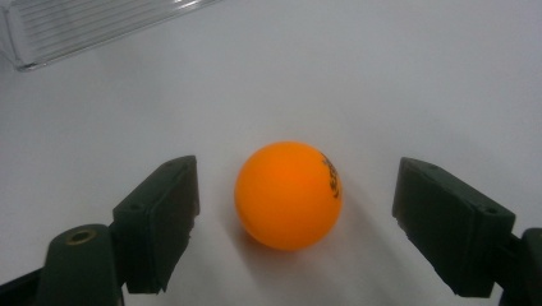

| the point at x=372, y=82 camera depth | 16.8 centimetres |
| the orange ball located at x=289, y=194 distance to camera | 9.3 centimetres |
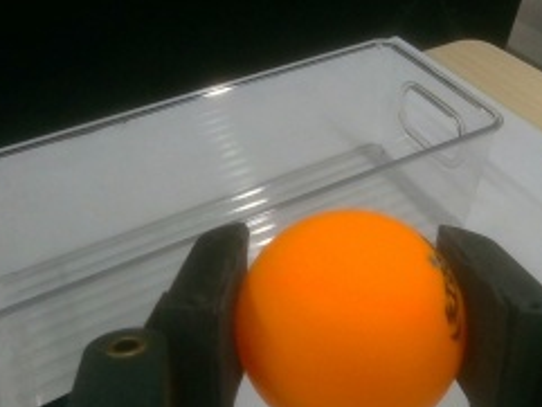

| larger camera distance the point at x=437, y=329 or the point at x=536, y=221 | the point at x=536, y=221 |
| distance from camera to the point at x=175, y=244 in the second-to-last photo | 7.5 centimetres |
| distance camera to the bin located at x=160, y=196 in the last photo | 28.3 centimetres |
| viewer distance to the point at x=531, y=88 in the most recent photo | 40.6 centimetres |
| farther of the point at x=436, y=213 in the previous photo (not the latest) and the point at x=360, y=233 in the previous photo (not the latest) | the point at x=360, y=233 in the previous photo (not the latest) |
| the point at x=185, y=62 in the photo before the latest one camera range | 18.1 centimetres |
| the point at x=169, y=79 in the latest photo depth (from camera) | 109.5 centimetres |
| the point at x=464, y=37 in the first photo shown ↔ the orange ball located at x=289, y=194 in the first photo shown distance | 18.4 centimetres |
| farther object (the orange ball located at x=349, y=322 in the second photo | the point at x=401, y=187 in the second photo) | the point at x=401, y=187 in the second photo |
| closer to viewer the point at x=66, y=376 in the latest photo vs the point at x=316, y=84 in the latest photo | the point at x=66, y=376 in the latest photo |
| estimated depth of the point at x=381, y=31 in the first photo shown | 19.4 centimetres |
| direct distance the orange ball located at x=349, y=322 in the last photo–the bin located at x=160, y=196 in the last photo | 23.2 centimetres |
